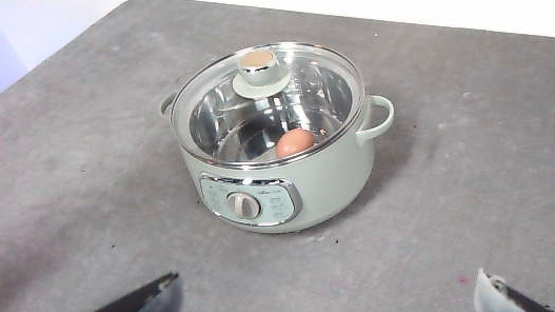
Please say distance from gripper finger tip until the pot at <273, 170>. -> roughly 37.9 cm
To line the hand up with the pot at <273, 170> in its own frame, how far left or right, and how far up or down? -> 6.8 cm to the left; 8.7 cm down
